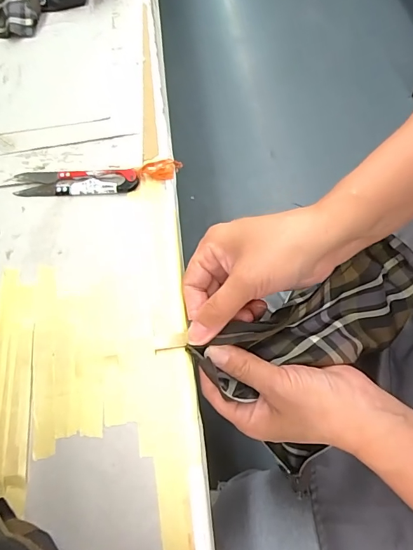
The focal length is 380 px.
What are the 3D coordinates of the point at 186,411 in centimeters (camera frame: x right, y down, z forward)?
(-1.3, 8.7, 24.6)

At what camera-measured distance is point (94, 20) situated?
0.416m

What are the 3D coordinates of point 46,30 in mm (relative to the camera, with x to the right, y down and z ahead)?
(-174, -267, 418)

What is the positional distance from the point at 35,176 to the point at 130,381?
0.196 m

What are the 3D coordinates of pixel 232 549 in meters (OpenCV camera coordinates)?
(0.028, 0.298, 0.415)

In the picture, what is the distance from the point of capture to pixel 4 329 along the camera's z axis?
26.8 cm

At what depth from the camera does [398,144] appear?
253 mm

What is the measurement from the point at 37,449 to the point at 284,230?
0.672ft

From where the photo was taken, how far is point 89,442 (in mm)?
236

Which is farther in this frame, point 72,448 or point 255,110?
point 255,110

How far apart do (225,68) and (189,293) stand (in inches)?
61.94

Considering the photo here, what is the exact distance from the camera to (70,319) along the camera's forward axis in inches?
10.49

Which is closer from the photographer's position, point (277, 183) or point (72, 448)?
point (72, 448)

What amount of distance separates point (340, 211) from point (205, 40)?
5.323 feet

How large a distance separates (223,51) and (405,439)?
169.9cm

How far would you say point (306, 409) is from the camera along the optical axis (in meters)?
0.242

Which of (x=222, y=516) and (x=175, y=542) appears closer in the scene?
(x=175, y=542)

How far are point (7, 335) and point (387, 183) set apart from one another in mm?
271

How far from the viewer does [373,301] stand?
12.18 inches

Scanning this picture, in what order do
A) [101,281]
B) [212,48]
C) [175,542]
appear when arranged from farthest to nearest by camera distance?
[212,48]
[101,281]
[175,542]

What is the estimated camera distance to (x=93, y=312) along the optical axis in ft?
0.878

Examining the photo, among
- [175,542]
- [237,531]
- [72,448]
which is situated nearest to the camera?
[175,542]

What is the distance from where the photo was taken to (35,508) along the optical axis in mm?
221
